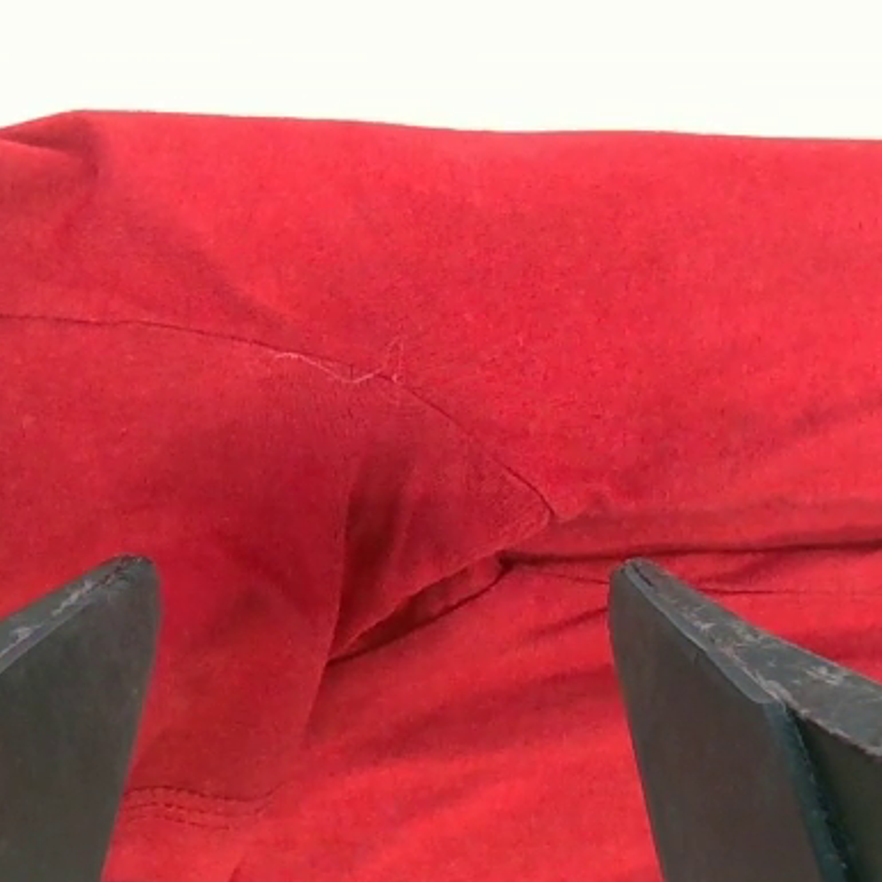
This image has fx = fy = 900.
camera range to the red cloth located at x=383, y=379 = 192 millimetres
